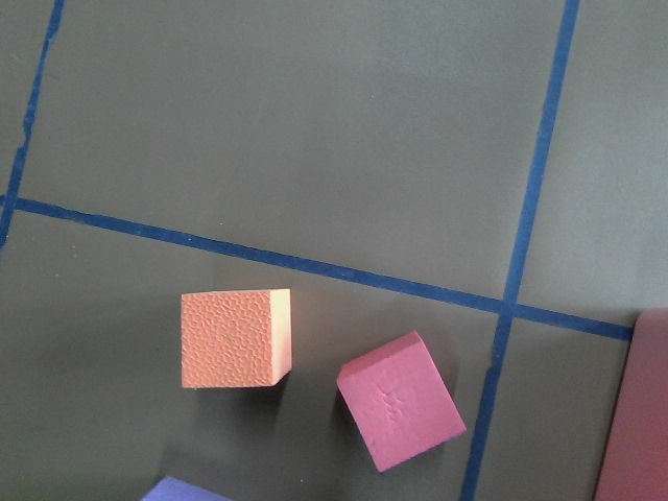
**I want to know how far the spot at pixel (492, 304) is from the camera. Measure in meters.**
0.351m

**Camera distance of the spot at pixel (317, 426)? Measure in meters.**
0.359m

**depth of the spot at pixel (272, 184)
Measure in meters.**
0.371m

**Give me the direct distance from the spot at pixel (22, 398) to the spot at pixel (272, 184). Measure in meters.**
0.262m

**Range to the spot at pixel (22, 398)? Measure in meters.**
0.381m

